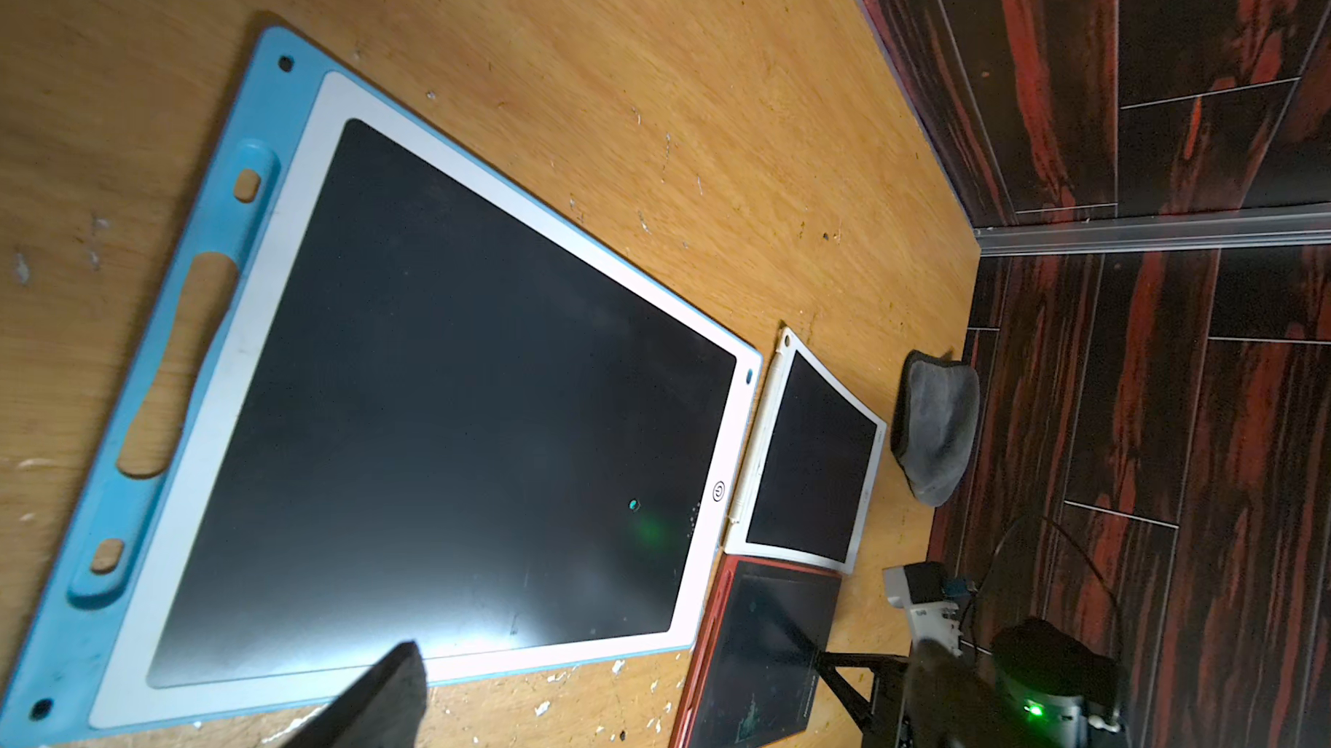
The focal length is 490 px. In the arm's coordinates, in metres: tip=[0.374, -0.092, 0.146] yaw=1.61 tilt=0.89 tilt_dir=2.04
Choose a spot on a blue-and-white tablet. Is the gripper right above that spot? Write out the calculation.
Blue-and-white tablet: at (471, 398)
Where the gripper would land: (391, 497)
Offset right in the picture ~ 0.032 m
Offset up in the picture ~ 0.032 m
Picture right, in the arm's axes = (cos(yaw), sin(yaw)) = (cos(1.61), sin(1.61)) = (-0.039, 0.999)
Picture up, in the arm's axes = (-sin(yaw), cos(yaw)) = (-0.999, -0.039)
Move = offset right * picture right + offset up * picture up = 0.032 * (-0.039, 0.999) + 0.032 * (-0.999, -0.039) = (-0.033, 0.031) m
New position = tip + move = (0.374, -0.092) + (-0.033, 0.031) = (0.341, -0.061) m
Length of the move = sqrt((-0.033)**2 + 0.031**2) = 0.045 m
Lined up (within 0.02 m)? 0.045 >= 0.02, so no
